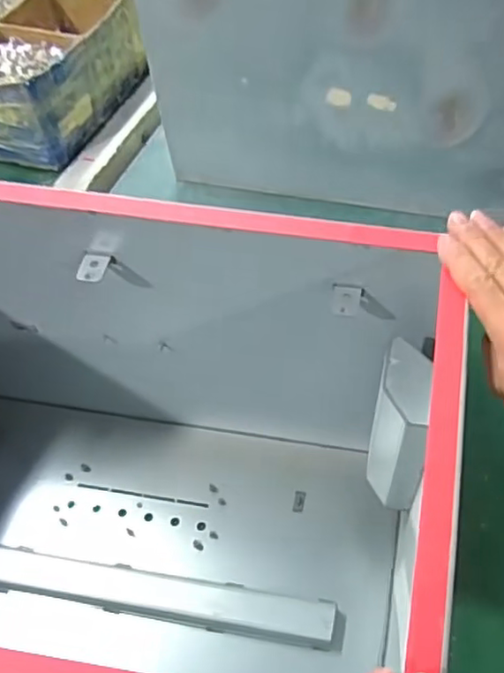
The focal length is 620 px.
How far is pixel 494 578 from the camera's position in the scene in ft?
3.938

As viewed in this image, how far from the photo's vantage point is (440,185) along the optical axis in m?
0.855

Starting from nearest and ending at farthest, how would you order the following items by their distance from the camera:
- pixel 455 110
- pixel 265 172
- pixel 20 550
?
pixel 20 550 → pixel 455 110 → pixel 265 172

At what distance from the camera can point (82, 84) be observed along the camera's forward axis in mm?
964

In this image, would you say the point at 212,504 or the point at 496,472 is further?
the point at 496,472

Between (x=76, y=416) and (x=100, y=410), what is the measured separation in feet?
0.102

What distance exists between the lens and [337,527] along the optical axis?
59.8cm

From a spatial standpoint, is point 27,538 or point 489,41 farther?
point 489,41

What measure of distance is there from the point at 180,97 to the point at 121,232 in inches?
16.26

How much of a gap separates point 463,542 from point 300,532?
78.5 cm

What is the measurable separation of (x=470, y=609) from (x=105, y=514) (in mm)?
896

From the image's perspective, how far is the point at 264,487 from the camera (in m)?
0.630

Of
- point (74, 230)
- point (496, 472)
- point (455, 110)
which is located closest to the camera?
point (74, 230)

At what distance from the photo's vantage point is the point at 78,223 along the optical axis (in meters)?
0.481

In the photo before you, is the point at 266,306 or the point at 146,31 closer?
the point at 266,306

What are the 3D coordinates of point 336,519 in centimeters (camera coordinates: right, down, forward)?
(8.6, 18.7, 60.3)

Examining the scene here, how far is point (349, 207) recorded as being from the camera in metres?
0.916

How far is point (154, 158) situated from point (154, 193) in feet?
0.251

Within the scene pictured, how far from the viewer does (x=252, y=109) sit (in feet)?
2.705

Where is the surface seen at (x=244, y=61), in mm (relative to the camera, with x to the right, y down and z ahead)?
(-4, -310, 780)

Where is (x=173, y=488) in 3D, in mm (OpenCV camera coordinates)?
(-82, 161, 641)

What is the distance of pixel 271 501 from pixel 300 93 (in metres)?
0.488

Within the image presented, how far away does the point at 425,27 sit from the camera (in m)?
0.691
